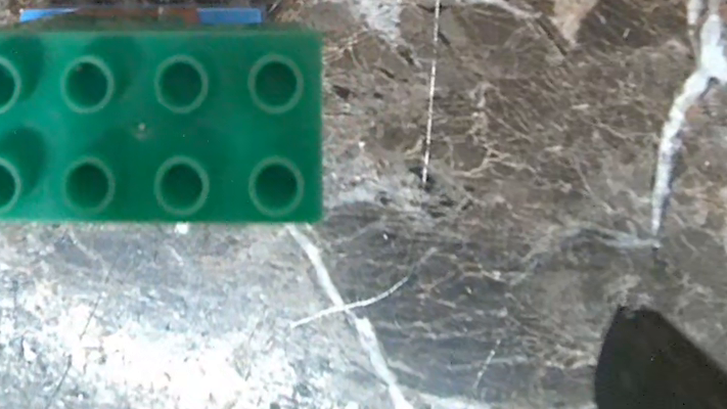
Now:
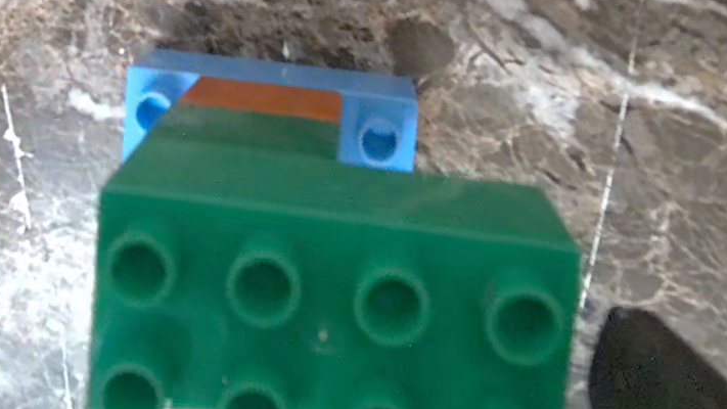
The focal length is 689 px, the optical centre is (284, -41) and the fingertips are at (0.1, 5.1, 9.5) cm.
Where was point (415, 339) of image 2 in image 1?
[197, 107]
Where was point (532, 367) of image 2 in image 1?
[285, 114]
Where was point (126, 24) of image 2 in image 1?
out of view
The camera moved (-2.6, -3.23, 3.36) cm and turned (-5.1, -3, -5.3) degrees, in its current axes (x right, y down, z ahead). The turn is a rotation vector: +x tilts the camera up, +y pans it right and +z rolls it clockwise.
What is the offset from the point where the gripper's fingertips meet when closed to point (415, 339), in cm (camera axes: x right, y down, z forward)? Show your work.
Same point in image 1: (197, 107)
Lens distortion: small
Without the rotation = (197, 107) rotated by (5.1, 3, 5.3) degrees = (224, 37)
Shift in y = 37 − 339 = -302 px
Pixels from centre = 37 − (-41) = 78 px
Depth = (focal length × move down − pixels from centre × move ahead) / shift = (689 × (-3.23) − 78 × 3.36) / (-302) = (-2225.47 − 262.08) / (-302) = -2487.55 / (-302) = 8.2 cm
Right of the camera ≈ 1.6 cm
Down from the camera ≈ 4.3 cm
Offset = (right, down, depth) − fingertips = (1.6, 4.3, 8.2) − (0.1, 5.1, 9.5) = (1.5, -0.8, -1.3) cm
Between the fingers? maybe
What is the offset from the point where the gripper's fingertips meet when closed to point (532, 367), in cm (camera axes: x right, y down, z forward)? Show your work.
Same point in image 1: (285, 114)
Lens distortion: small
Without the rotation = (285, 114) rotated by (5.1, 3, 5.3) degrees = (309, 52)
Shift in y = 52 − 367 = -315 px
Pixels from centre = 52 − (-41) = 93 px
Depth = (focal length × move down − pixels from centre × move ahead) / shift = (689 × (-3.23) − 93 × 3.36) / (-315) = (-2225.47 − 312.48) / (-315) = -2537.95 / (-315) = 8.1 cm
Right of the camera ≈ 2.9 cm
Down from the camera ≈ 4.5 cm
Offset = (right, down, depth) − fingertips = (2.9, 4.5, 8.1) − (0.1, 5.1, 9.5) = (2.8, -0.6, -1.4) cm
Between the fingers? maybe
